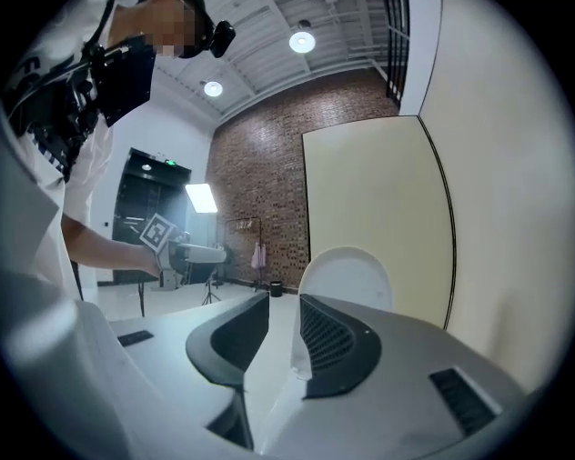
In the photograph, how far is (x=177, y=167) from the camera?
305.6cm

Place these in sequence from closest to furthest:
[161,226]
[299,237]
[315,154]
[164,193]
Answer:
[161,226]
[315,154]
[299,237]
[164,193]

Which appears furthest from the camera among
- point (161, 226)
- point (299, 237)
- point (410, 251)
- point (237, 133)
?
point (237, 133)

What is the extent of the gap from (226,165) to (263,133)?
4.558 ft

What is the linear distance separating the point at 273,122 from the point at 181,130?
2894 mm

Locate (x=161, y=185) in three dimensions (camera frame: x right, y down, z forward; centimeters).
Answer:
(-331.4, -115.1, 273.8)

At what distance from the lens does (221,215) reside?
3.357 meters

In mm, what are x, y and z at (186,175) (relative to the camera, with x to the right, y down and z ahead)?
(-3019, -1606, 3361)

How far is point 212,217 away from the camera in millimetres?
3120

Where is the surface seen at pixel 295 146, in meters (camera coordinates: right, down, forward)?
(0.165, -1.742, 2.600)

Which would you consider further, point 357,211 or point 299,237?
point 299,237

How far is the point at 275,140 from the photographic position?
2834mm

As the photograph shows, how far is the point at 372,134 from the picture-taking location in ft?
2.236

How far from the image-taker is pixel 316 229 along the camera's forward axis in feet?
2.669

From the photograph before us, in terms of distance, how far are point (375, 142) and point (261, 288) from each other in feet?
9.360

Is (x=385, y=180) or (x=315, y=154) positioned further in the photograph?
(x=315, y=154)

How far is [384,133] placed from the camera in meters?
0.649

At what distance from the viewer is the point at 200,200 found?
135.5cm

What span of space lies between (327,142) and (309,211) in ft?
1.615

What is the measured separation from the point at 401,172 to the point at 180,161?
4.842 m

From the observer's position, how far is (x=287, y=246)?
99.09 inches

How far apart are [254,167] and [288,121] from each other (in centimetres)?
139.6

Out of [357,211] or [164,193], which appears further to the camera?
[164,193]
